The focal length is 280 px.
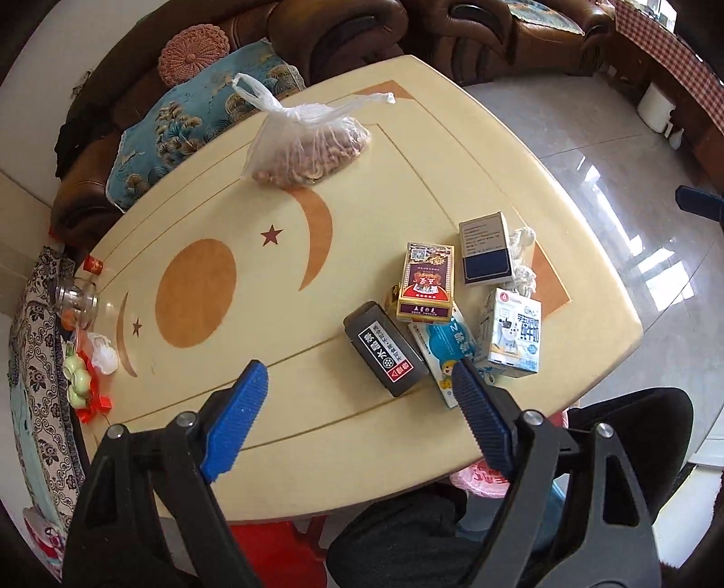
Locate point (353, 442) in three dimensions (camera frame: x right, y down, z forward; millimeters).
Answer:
(-11, 186, 308)

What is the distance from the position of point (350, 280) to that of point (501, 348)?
20.6 cm

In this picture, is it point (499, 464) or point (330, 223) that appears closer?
point (499, 464)

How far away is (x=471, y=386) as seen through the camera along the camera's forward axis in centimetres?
9.5

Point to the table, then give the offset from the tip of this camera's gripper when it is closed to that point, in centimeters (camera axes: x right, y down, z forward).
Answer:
(316, 461), offset (-5.9, 18.5, 17.7)

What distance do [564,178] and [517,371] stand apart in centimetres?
101.2

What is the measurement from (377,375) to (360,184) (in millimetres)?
282

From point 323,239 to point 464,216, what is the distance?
20.2 centimetres

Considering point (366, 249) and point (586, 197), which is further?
point (586, 197)

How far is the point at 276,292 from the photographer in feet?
1.262

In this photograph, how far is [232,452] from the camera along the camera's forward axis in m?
0.076

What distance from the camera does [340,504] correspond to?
0.284 meters

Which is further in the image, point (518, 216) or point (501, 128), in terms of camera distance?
point (501, 128)

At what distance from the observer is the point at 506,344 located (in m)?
0.253

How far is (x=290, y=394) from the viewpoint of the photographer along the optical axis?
0.339 m

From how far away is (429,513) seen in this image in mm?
357

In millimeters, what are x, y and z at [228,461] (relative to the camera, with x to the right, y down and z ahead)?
(-44, 56, 71)

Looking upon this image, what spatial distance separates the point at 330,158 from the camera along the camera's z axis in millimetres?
406
